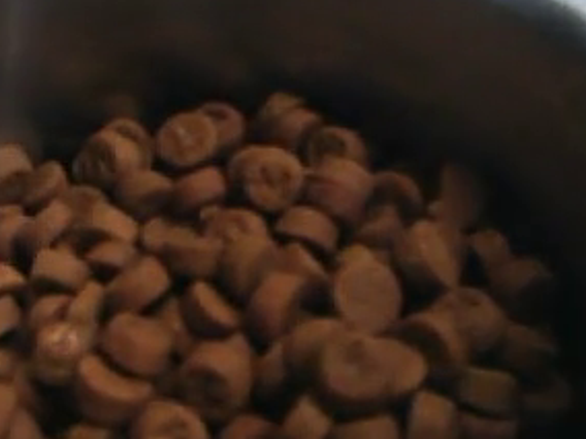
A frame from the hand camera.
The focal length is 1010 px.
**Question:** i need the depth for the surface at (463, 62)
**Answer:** 0.130 meters

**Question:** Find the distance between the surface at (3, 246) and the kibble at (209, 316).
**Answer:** 0.027 meters

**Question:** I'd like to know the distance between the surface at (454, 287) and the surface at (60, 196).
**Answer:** 0.048 meters

